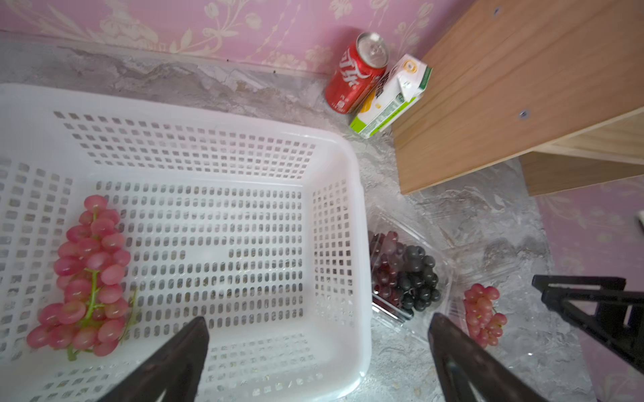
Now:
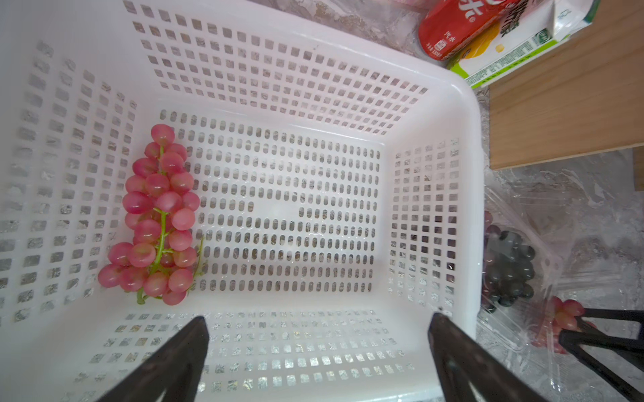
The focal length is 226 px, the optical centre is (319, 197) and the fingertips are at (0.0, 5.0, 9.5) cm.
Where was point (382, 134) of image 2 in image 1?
[298, 178]
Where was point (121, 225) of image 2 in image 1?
[54, 288]
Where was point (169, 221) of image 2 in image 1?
[99, 278]
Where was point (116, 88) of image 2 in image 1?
[50, 171]
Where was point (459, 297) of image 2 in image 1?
[356, 308]
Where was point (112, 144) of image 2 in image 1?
[46, 218]
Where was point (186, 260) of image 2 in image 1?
[117, 311]
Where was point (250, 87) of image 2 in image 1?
[173, 157]
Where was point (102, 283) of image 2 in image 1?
[31, 345]
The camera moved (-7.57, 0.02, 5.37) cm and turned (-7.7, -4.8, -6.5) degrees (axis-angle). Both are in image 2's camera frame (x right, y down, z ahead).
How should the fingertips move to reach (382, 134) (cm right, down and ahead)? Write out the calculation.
Same point in image 1: (298, 178)
Lens distortion: small
With the camera's turn undone = (298, 178) rotated by (7.7, 4.8, 6.5) degrees = (321, 146)
Shift in x = 321 - 382 = -61 px
Pixels from centre = 321 - 319 = 2 px
Depth = (focal length * move right - pixels from centre * move ahead) / shift = (226 * (-7.57) - 2 * 5.37) / (-61) = (-1710.82 - 10.74) / (-61) = -1721.56 / (-61) = 28.2 cm
Right of the camera: about 7.8 cm
Down from the camera: about -7.4 cm
Offset = (right, down, depth) - fingertips = (7.8, -7.4, 28.2) - (0.0, 5.0, 9.5) = (7.8, -12.4, 18.7) cm
Is that point where the fingertips would close? no
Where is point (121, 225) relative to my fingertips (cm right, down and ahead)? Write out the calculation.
Same point in image 1: (54, 288)
Lens distortion: small, but non-square pixels can throw off triangulation
Estimated depth: about 20.9 cm
Right of the camera: about -18.3 cm
Down from the camera: about 2.4 cm
Offset = (right, down, depth) - fingertips = (-18.3, 2.4, 20.9) - (0.0, 5.0, 9.5) = (-18.3, -2.6, 11.4) cm
Is that point where the fingertips would close? no
